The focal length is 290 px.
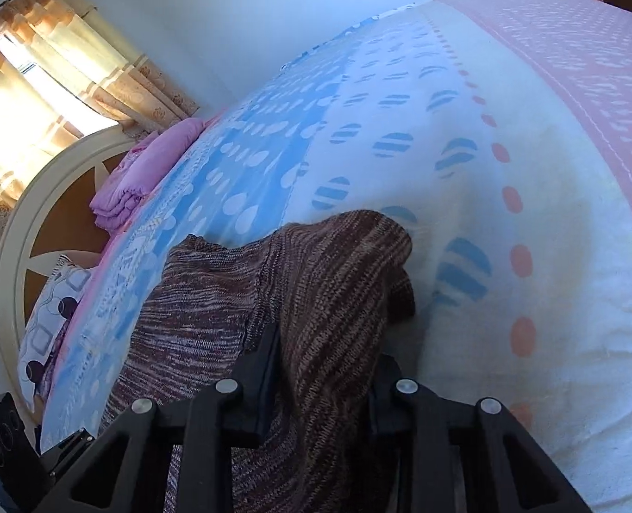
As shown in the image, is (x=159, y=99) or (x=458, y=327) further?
(x=159, y=99)

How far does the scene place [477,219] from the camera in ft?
0.34

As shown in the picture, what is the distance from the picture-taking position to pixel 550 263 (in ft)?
0.24

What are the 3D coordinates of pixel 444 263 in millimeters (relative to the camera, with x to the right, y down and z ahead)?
(49, 3, 101)

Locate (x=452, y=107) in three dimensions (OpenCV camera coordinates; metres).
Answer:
(0.093, -0.101, 0.157)

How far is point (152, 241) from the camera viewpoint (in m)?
0.43

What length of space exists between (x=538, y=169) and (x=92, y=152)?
164.1 cm

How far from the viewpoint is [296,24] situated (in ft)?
4.69

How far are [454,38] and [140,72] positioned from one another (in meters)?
1.83

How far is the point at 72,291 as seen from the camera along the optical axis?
2.328 ft

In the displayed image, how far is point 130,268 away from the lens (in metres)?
0.43

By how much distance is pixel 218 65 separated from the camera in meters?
1.77

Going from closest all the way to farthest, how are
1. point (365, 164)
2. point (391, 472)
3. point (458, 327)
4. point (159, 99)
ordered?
1. point (391, 472)
2. point (458, 327)
3. point (365, 164)
4. point (159, 99)

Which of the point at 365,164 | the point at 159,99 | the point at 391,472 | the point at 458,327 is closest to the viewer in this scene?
the point at 391,472

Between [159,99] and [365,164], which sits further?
[159,99]

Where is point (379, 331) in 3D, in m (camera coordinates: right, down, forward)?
(0.019, 0.022, 0.080)

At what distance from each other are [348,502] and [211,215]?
30.0 centimetres

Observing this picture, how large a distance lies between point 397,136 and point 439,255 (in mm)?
104

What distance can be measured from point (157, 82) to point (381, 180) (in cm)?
190.1

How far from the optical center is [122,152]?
3.904 ft

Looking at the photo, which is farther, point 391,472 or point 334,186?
point 334,186

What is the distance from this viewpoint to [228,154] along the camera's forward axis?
1.479ft

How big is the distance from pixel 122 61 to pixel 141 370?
192.0cm
